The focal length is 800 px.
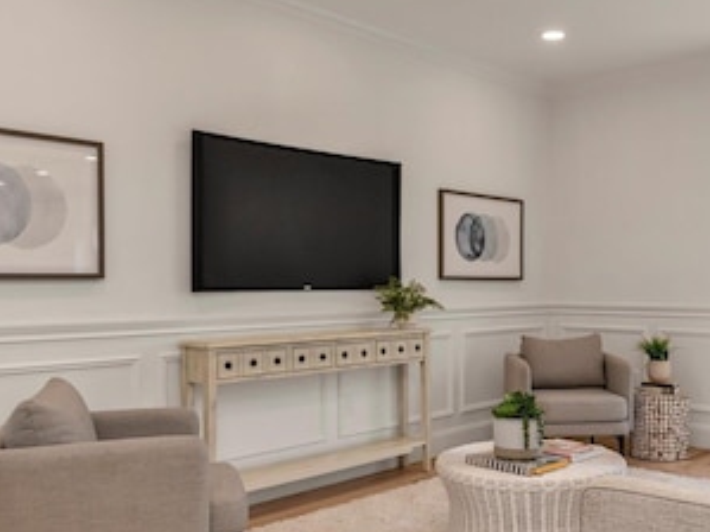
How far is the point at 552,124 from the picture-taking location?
20.1ft

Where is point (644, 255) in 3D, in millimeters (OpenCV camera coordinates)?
(2082, -80, 5496)

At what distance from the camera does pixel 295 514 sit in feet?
13.3

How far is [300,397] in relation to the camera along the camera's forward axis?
451cm

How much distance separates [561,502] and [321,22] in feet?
9.89

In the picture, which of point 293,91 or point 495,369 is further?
point 495,369

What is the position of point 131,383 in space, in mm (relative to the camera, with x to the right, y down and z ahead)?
(-997, 543, 3888)

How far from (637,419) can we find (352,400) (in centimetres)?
187

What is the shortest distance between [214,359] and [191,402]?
1.07ft

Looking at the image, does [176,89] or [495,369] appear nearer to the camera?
[176,89]

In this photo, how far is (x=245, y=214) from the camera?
4262 mm

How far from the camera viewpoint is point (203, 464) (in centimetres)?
270

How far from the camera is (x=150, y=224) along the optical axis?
3991 mm

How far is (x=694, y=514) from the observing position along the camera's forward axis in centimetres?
161

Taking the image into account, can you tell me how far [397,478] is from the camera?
184 inches

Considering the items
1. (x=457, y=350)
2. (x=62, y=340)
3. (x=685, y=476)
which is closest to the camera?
(x=62, y=340)

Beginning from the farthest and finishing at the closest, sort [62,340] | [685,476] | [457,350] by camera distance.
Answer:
1. [457,350]
2. [685,476]
3. [62,340]

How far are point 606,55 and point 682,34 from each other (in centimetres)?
62

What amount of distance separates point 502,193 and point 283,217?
78.0 inches

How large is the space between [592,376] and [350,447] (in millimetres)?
1681

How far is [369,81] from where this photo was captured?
4.90 metres

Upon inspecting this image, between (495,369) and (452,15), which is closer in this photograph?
(452,15)

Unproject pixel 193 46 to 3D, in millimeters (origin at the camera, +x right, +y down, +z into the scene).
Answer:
(-763, -1075, 4145)
